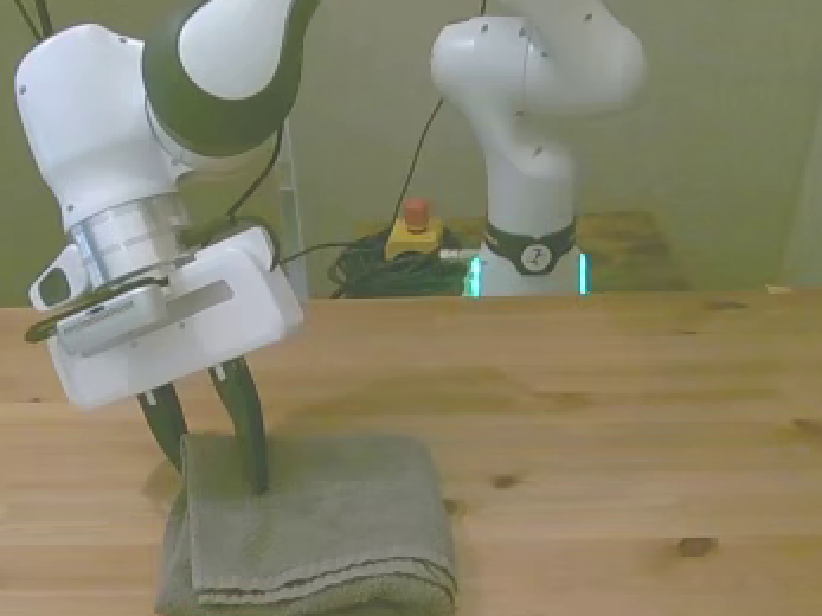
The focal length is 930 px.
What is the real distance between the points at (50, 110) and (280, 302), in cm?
20.1
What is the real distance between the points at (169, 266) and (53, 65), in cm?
15.4
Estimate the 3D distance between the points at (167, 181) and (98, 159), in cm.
5.0
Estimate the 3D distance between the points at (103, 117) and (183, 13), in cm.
10.1
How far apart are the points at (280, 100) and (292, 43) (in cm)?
3.8
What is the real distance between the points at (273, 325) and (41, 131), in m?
0.206
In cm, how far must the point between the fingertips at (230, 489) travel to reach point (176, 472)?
4.3
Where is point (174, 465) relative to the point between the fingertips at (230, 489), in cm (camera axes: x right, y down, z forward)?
-4.3, -1.8, 0.0
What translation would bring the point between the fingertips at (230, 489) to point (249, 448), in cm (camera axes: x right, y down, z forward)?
1.8, -3.3, -2.7
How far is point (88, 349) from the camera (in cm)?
69.4
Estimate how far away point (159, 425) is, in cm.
69.6
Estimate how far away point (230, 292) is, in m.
0.641
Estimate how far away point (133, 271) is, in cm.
63.9
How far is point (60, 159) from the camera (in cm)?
63.4
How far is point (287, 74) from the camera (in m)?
0.591
